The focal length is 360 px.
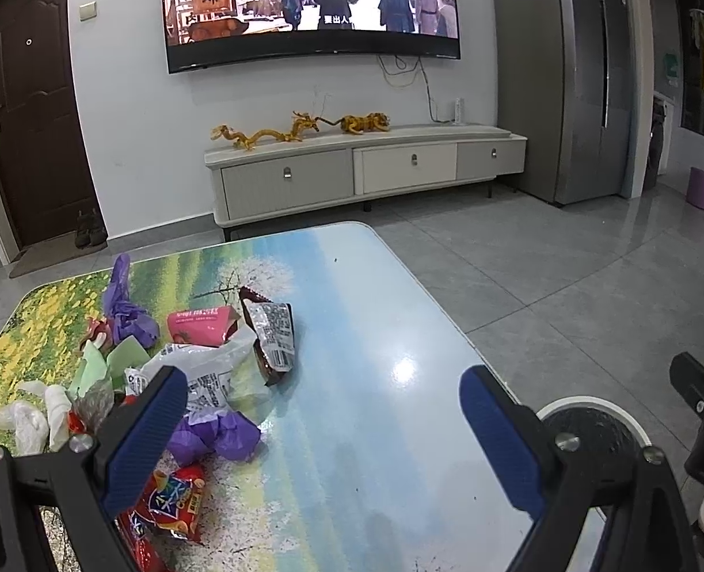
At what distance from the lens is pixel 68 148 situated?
5.179 ft

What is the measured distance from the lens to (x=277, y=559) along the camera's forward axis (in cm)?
16.0

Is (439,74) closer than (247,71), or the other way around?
(247,71)

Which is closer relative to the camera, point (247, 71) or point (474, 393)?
point (474, 393)

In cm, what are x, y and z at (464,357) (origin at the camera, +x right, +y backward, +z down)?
(10.1, -30.0, 6.4)

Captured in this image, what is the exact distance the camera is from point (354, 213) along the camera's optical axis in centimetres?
178.7

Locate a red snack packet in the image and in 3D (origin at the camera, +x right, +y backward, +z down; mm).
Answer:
(168, 499), at (-106, -163, 131)

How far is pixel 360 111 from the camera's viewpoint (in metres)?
1.690

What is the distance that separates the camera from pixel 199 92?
4.371 ft

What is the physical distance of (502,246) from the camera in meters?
1.454

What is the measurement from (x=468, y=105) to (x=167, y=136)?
68.69 inches

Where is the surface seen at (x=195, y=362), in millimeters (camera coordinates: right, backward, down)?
(-114, -239, 58)

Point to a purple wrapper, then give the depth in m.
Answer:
[125, 309], 0.293 m

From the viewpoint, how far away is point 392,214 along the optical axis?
177.5 cm

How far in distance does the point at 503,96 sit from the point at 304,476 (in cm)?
241.5

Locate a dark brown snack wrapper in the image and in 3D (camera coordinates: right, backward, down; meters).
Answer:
[272,335], at (-0.066, -0.288, 0.042)

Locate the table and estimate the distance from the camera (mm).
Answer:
[387,341], 322 mm

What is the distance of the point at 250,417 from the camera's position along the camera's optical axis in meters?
0.253

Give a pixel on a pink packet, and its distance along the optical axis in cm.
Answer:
(200,327), 29.9 cm

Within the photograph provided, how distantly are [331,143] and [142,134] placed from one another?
896 mm

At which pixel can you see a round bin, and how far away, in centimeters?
[594, 424], 45.1 centimeters

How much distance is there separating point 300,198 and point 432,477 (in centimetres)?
143.1

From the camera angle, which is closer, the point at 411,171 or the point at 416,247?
the point at 416,247
